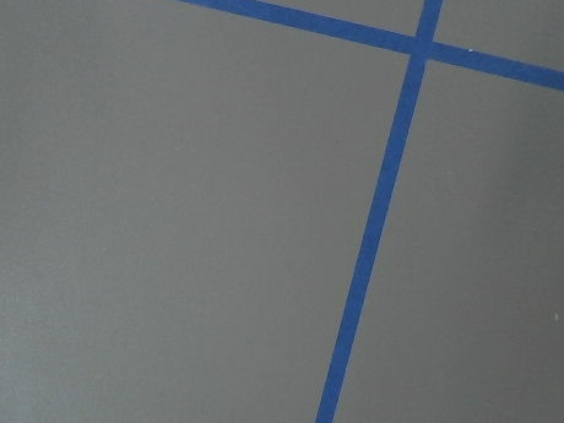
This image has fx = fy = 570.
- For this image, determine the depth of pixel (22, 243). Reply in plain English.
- The range from the camera to pixel (22, 243) is 0.332 meters.
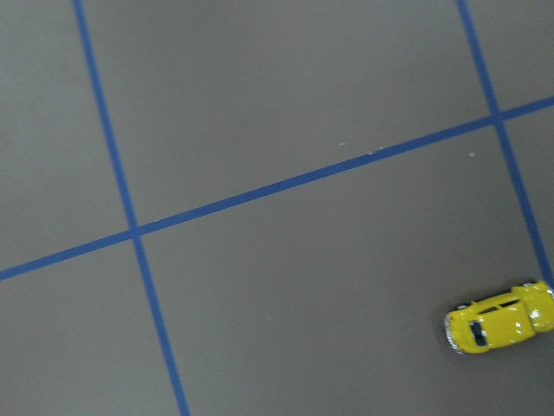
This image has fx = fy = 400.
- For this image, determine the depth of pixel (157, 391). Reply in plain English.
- The range from the camera to pixel (157, 391) is 0.426 meters.
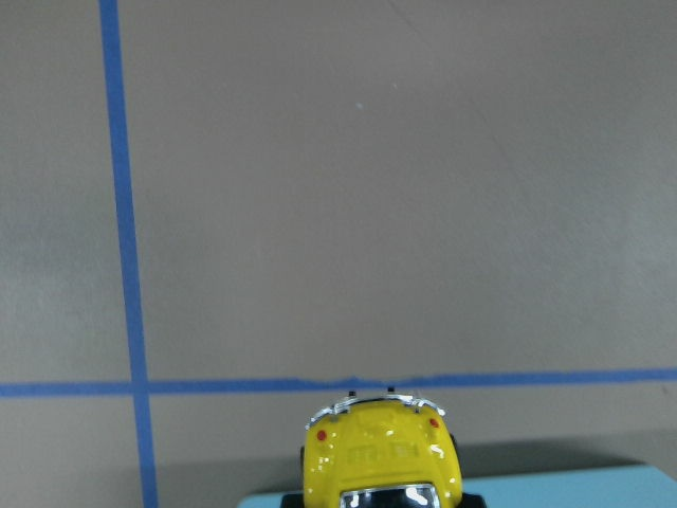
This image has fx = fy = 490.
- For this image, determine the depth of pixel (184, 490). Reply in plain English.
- The range from the camera to pixel (184, 490) is 0.334 meters.
